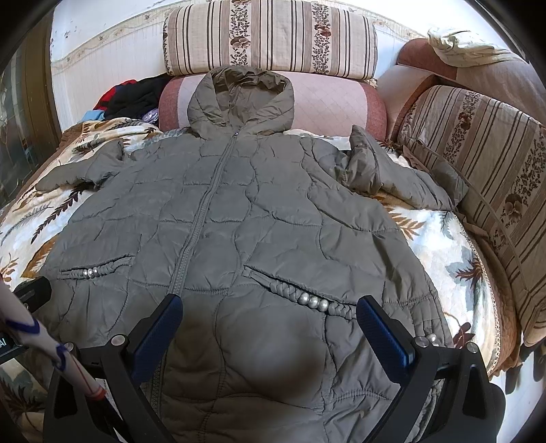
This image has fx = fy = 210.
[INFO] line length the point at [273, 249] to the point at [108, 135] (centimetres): 73.7
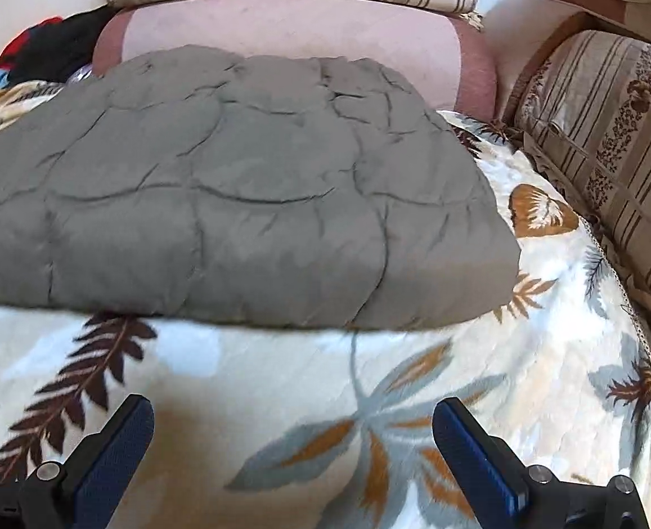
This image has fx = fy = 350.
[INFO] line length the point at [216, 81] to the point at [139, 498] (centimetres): 30.3
